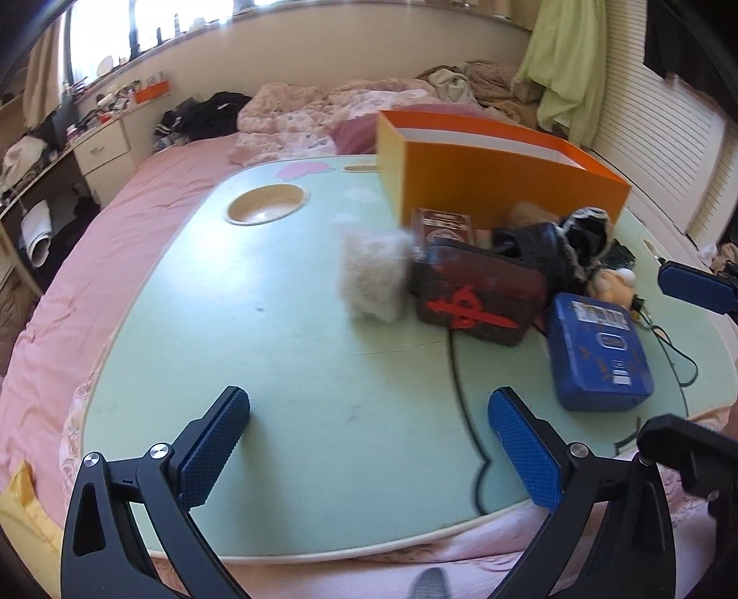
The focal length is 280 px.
Depth estimate for pixel (x=385, y=320), please. Tell me briefly. 13.8 cm, roughly.
Tell me how far into the scene pixel (x=485, y=403) sits, measured from the camera. Tell me briefly. Looks like 11.0 cm.
Estimate depth: pixel (x=550, y=345). Answer in a sentence. The depth is 12.4 cm.
